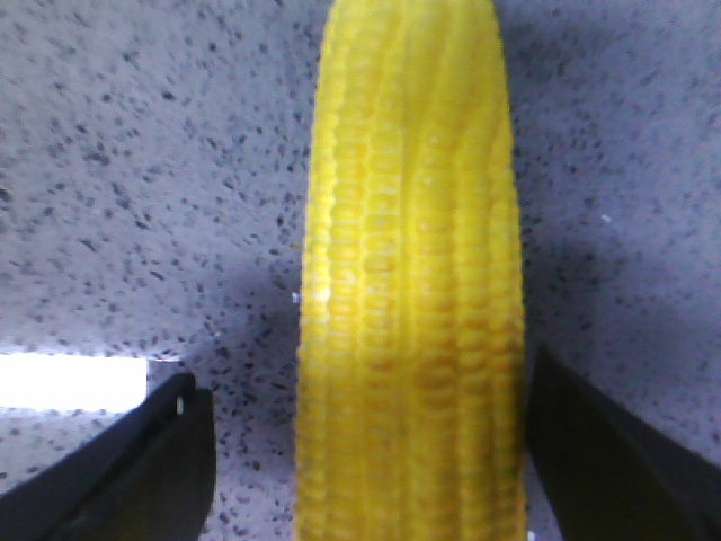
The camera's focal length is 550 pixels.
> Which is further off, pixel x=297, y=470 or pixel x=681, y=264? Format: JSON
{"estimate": "pixel x=681, y=264"}
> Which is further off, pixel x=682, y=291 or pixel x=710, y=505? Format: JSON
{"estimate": "pixel x=682, y=291"}
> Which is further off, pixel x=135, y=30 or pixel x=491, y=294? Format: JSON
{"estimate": "pixel x=135, y=30"}
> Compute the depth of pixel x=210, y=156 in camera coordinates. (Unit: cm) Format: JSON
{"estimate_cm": 14.9}
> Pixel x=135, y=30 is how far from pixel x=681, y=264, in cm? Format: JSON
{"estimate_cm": 16.3}
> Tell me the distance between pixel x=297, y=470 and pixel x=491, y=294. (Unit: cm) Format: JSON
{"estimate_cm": 5.4}
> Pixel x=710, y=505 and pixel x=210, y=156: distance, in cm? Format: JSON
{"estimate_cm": 12.9}
